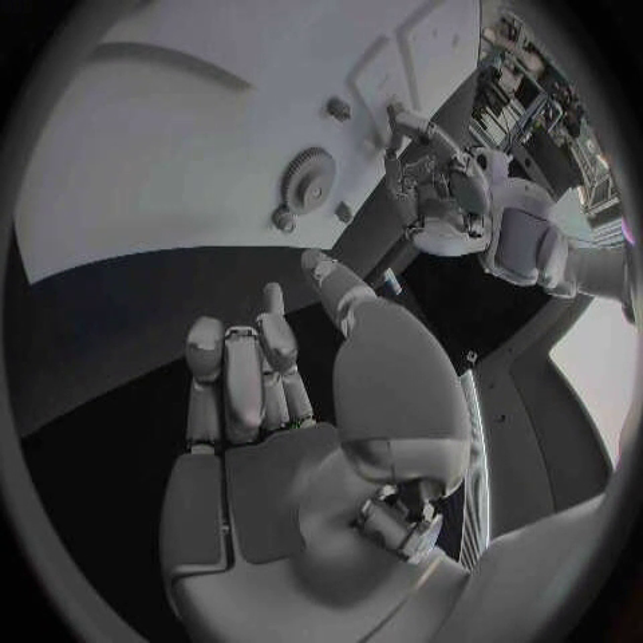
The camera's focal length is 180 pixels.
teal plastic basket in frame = no
pixel [324, 196]/pixel [243, 216] closer to camera = pixel [243, 216]
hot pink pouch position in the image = not in the image
the gear at [311, 176] depth estimate = 14.1 cm
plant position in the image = not in view
pixel [252, 196] camera distance = 13.1 cm
